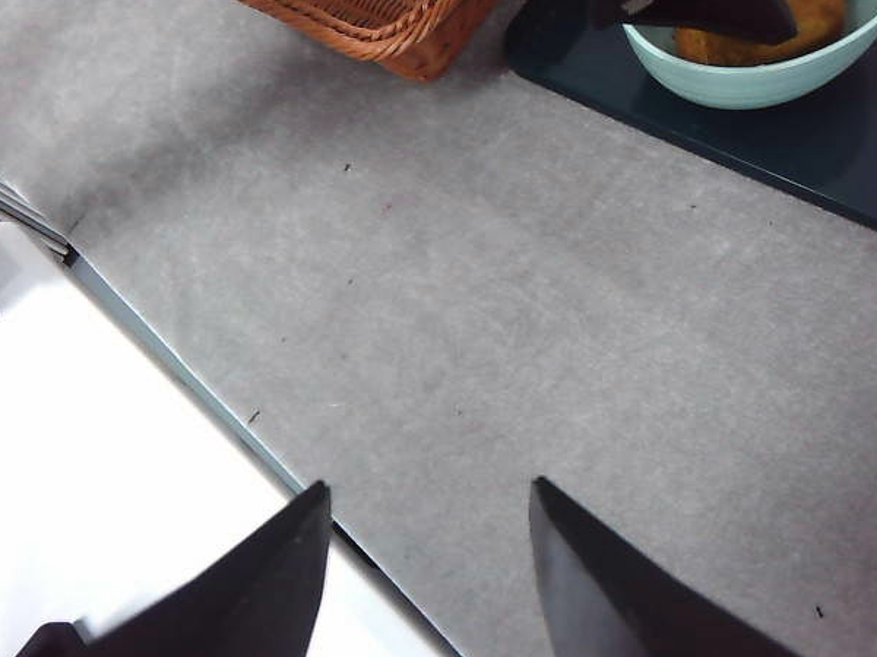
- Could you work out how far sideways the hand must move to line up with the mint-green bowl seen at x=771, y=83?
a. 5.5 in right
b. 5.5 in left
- a. 5.5 in right
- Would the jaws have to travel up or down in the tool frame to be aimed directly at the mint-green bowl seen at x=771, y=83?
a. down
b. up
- b. up
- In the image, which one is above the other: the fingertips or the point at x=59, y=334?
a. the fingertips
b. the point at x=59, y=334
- b. the point at x=59, y=334
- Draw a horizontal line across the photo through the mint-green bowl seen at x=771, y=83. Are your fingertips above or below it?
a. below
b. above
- a. below
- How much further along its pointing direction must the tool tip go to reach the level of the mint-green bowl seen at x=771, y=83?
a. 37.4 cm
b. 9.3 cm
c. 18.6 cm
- c. 18.6 cm
